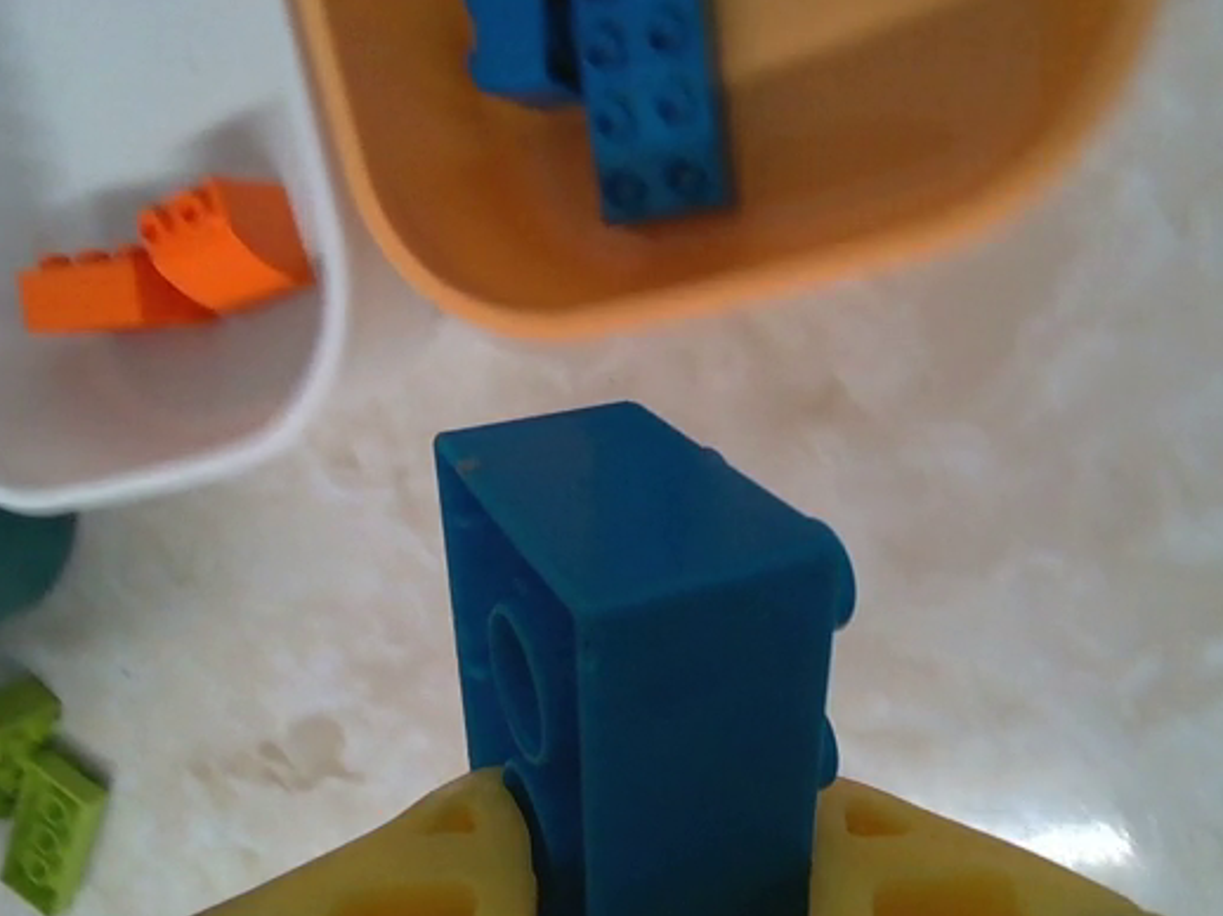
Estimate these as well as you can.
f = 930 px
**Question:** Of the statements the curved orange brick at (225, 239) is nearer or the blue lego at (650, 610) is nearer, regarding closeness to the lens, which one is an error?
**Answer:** The curved orange brick is nearer

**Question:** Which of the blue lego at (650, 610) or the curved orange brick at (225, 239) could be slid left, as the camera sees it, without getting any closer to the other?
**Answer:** The curved orange brick

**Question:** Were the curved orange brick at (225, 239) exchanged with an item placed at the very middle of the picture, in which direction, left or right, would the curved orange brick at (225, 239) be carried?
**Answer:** Right

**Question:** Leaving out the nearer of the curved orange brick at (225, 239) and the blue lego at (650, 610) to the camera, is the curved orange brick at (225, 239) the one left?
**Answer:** Yes

